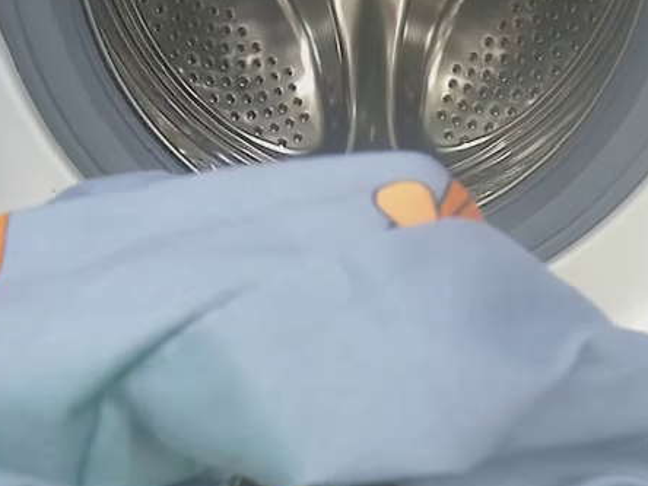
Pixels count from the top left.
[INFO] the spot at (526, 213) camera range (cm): 36.9
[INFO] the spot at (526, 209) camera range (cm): 37.0
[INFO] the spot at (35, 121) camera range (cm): 34.9
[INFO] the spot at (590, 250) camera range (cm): 37.1
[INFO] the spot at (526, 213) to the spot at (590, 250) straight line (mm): 39
